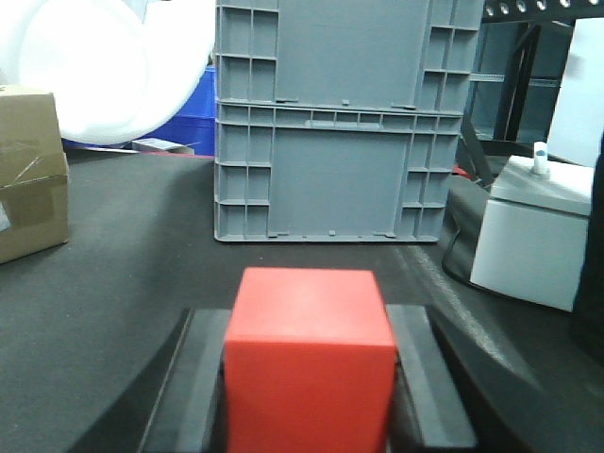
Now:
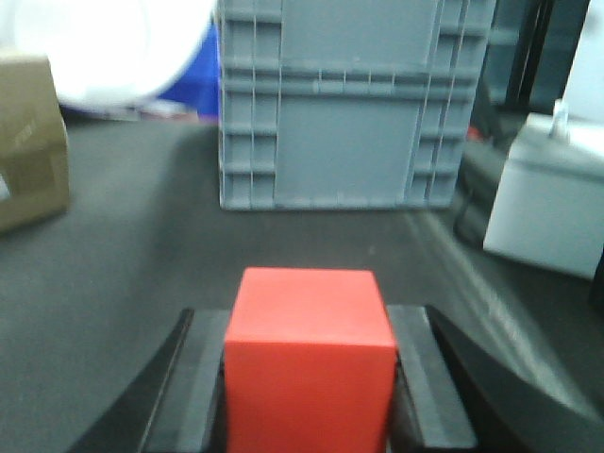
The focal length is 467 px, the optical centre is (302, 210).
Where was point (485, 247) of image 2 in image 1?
[472, 281]
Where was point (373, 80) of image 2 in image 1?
[362, 117]
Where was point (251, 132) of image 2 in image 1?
[246, 166]
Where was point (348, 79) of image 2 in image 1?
[339, 115]
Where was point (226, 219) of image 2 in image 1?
[221, 251]
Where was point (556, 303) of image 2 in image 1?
[540, 335]
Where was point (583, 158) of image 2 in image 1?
[562, 195]
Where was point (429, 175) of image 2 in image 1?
[418, 210]
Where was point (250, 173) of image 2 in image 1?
[244, 205]
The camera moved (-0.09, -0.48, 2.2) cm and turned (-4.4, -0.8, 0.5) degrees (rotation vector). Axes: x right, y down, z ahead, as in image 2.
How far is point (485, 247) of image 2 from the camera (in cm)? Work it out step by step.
In image 1: (472, 281)
Lens distortion: small
Corrected for the turn = (472, 281) rotated by (4.4, 0.8, -0.5) degrees = (478, 243)
Shift in x = 478 - 485 = -7 px, too small to triangulate
Depth by eye ≈ 67.0 cm
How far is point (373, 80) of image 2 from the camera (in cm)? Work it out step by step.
In image 1: (362, 117)
Lens distortion: small
Corrected for the turn = (362, 117) rotated by (4.4, 0.8, -0.5) degrees = (369, 78)
Shift in x = 369 - 373 = -4 px, too small to triangulate
Depth by eye ≈ 70.6 cm
